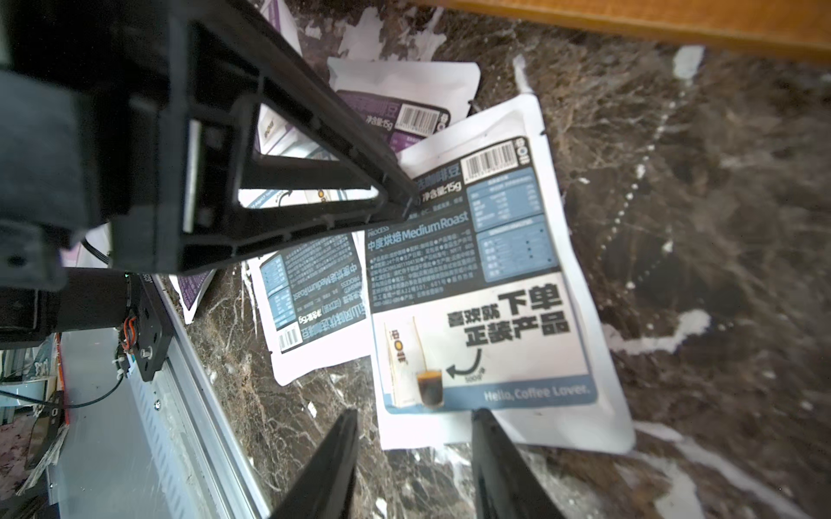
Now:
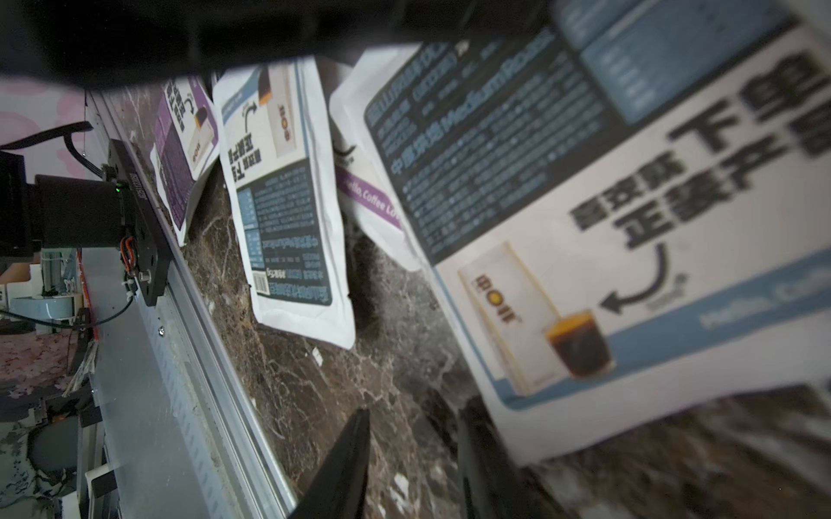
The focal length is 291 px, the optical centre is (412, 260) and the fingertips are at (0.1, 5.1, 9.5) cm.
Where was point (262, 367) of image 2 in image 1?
[261, 426]
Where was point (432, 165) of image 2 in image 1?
[390, 255]
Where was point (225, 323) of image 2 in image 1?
[226, 390]
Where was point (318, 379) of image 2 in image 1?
[313, 429]
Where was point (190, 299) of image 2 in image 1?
[190, 371]
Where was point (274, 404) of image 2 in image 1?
[272, 459]
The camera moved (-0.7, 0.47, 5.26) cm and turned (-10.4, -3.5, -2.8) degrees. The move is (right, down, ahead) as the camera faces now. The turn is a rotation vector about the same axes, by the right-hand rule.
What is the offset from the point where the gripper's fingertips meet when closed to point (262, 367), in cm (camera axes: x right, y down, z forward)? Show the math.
In image 1: (261, 426)
Lens distortion: small
Without the rotation = (261, 426) rotated by (10.4, 3.5, 2.8) degrees = (288, 352)
Disparity in x = 288 - 262 = 26 px
Pixels from centre = 288 - 412 = -124 px
Depth = (focal length × move right - pixels from centre × move ahead) / disparity = (291 × (-0.7) - (-124) × 5.26) / 26 = (-203.7 - (-652.24)) / 26 = 448.54 / 26 = 17.3 cm
Right of the camera ≈ -9.0 cm
Down from the camera ≈ 5.9 cm
Offset = (right, down, depth) - fingertips = (-9.0, 5.9, 17.3) - (0.1, 5.1, 9.5) = (-9.1, 0.8, 7.8) cm
Would closing now pinch that exact spot? no
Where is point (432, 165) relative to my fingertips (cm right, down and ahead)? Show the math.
In image 1: (390, 255)
Lens distortion: small, but non-square pixels can throw off triangulation
Depth ≈ 8.1 cm
Right of the camera ≈ 0.6 cm
Down from the camera ≈ -2.4 cm
Offset = (right, down, depth) - fingertips = (0.6, -2.4, 8.1) - (0.1, 5.1, 9.5) = (0.5, -7.5, -1.4) cm
Would closing now pinch that exact spot? no
